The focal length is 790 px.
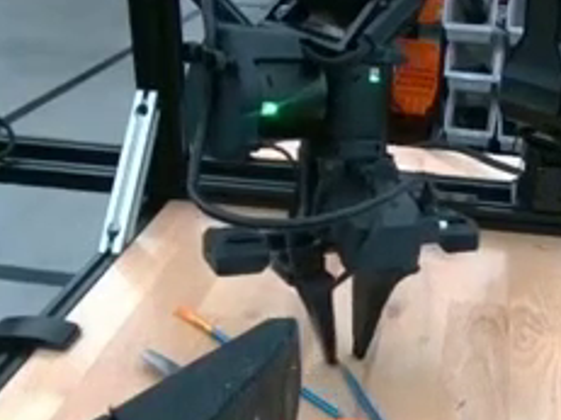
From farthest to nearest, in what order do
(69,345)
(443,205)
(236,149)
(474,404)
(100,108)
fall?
(100,108)
(443,205)
(69,345)
(474,404)
(236,149)

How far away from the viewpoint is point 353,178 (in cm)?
48.5

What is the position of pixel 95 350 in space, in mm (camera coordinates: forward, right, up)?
(572, -124, -97)

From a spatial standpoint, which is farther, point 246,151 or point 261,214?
point 261,214

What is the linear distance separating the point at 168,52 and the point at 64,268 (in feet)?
5.564

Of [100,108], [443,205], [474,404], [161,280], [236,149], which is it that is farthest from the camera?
[100,108]

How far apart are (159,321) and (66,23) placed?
12.949 feet

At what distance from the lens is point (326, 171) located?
0.489 m

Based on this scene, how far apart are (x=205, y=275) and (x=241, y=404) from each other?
577 mm

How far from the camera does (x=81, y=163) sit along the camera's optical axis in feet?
2.703

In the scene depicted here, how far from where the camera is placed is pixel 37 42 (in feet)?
13.046

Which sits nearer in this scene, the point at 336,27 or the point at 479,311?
the point at 336,27

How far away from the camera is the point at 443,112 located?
2.483 metres

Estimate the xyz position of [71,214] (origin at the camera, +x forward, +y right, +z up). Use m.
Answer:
(2.631, -0.641, -0.016)

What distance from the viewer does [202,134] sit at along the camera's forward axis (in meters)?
0.462

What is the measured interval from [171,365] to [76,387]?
0.196ft

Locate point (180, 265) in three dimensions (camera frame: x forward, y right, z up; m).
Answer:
(0.670, -0.078, -0.046)

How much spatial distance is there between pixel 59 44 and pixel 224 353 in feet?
13.305

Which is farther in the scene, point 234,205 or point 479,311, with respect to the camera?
point 234,205

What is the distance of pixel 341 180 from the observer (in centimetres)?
48.6

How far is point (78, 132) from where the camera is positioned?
313.6 centimetres

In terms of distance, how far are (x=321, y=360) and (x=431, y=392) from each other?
8.1 cm

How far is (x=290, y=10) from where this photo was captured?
0.486 m
